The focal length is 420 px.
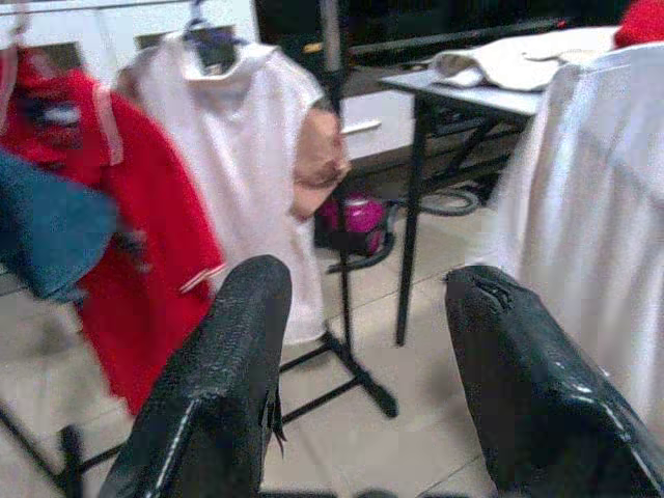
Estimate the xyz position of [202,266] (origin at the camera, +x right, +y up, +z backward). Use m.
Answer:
(-0.182, -0.020, -0.574)

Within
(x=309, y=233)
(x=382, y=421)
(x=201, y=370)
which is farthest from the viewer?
(x=382, y=421)

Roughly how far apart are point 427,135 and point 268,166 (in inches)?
13.19

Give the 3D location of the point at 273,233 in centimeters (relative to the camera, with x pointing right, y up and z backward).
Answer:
(-10.5, 3.0, -70.4)

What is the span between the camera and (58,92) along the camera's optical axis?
1.660 ft

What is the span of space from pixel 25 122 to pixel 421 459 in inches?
36.01

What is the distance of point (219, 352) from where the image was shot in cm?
6.5

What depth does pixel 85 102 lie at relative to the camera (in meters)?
0.498

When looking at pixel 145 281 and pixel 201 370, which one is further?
pixel 145 281

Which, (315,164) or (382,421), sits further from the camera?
(382,421)

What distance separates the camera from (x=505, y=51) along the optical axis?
2.319ft

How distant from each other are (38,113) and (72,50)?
1.655ft

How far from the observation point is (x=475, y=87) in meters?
0.685

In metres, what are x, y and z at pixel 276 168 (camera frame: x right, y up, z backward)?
(-0.090, 0.125, -0.632)

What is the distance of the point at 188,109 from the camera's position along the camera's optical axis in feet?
2.059

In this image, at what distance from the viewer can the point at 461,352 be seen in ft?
0.296

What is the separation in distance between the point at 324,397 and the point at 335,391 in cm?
3.3

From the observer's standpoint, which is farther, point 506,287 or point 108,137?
point 108,137

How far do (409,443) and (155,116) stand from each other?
82.1cm

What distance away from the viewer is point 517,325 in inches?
2.79

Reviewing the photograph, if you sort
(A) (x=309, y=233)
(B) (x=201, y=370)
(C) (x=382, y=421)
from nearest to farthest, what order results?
(B) (x=201, y=370) → (A) (x=309, y=233) → (C) (x=382, y=421)

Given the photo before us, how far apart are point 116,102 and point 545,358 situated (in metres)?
0.557

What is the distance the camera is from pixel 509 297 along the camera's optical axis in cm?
7.8
